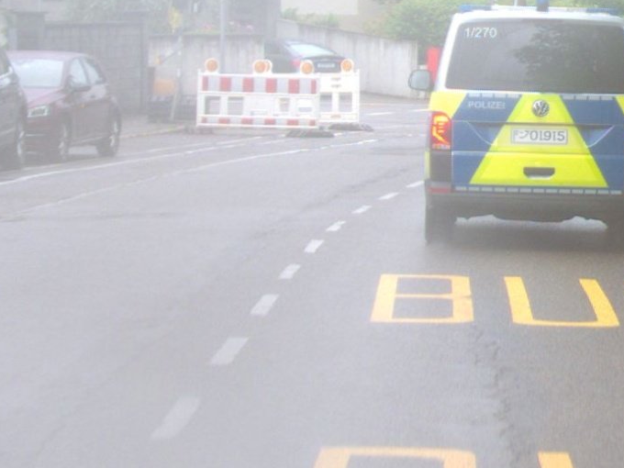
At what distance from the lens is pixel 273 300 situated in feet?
64.8

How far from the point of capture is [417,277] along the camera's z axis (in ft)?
71.4

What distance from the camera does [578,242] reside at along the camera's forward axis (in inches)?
963

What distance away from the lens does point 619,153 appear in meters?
24.6

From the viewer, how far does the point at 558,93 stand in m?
24.6

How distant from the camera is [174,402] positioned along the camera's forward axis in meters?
13.9
